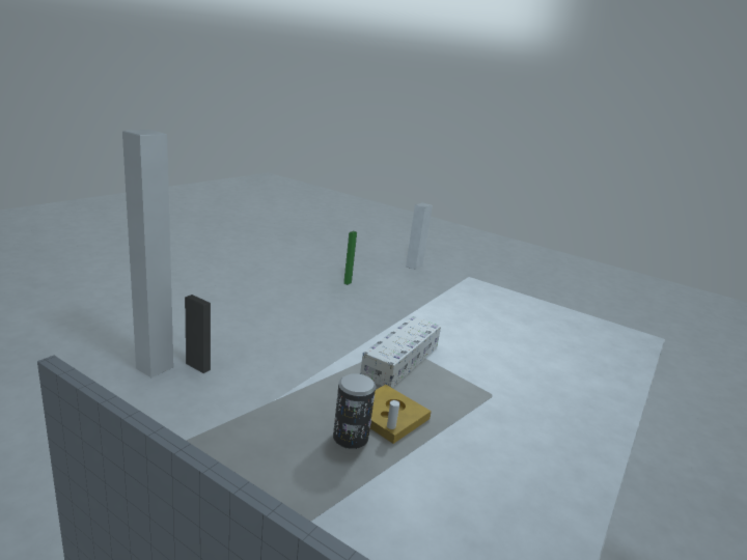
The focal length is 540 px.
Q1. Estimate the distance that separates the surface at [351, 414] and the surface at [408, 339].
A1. 349 millimeters

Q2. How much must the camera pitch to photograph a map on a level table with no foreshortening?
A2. 68°

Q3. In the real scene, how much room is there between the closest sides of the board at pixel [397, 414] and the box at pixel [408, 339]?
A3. 15 millimeters

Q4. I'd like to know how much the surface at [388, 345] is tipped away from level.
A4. 0°

